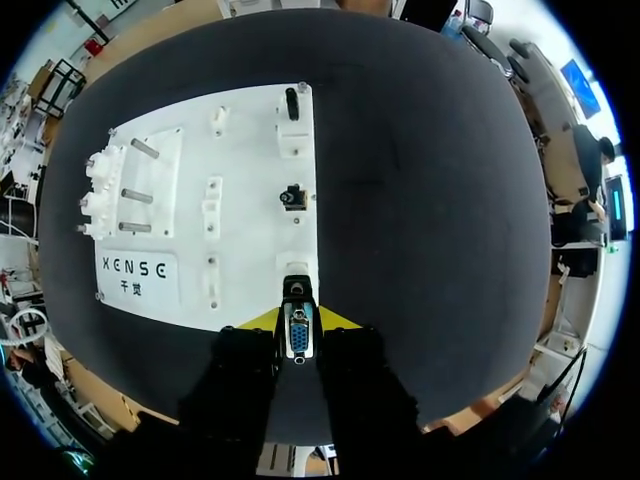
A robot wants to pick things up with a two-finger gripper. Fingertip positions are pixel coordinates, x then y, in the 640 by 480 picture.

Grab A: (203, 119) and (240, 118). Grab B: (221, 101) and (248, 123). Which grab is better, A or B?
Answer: A

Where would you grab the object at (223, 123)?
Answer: [[205, 122], [235, 120]]

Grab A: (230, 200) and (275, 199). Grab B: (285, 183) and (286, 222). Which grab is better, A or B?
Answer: B

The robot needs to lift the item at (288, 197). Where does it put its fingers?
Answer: [[270, 207], [317, 197]]

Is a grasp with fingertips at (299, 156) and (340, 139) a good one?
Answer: No

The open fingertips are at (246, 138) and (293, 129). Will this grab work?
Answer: No

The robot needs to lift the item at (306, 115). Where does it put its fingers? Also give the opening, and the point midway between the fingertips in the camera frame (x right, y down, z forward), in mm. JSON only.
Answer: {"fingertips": [[262, 113], [323, 120]], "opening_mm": 53, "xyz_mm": [-13, -99, 158]}

